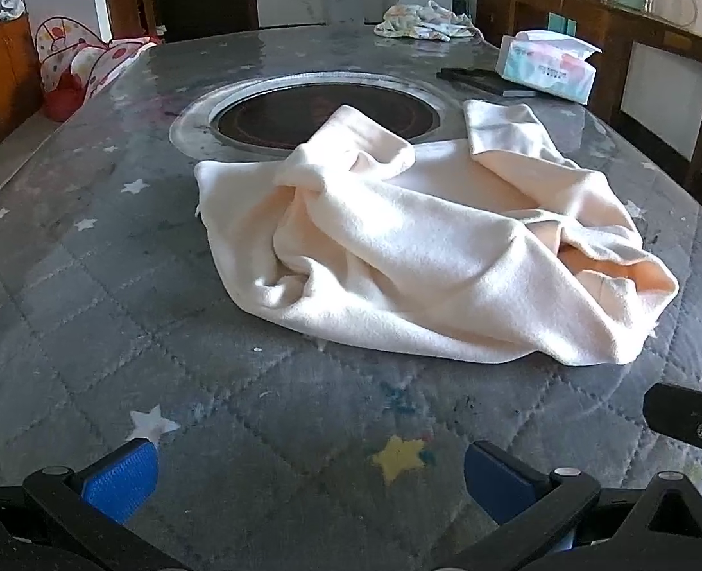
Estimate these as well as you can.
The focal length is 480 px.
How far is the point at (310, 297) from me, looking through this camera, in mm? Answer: 209 mm.
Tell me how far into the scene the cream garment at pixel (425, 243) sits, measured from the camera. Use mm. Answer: 218 mm.
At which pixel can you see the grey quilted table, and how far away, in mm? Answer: (65, 288), 258 mm
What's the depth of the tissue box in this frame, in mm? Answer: 524 mm.
